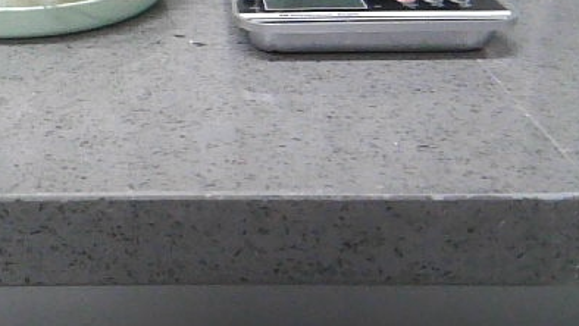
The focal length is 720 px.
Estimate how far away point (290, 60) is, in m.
0.37
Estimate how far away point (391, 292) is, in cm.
29.8
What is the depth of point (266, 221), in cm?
26.1
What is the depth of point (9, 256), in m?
0.27
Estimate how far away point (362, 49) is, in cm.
37.2
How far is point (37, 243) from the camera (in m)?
0.26
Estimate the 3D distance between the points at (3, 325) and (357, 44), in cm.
21.4
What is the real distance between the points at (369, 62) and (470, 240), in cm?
13.0
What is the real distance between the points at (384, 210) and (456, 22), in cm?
14.9
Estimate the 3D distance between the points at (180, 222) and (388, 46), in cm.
16.5
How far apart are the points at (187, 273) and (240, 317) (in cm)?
4.6
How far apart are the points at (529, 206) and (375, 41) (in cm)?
13.1
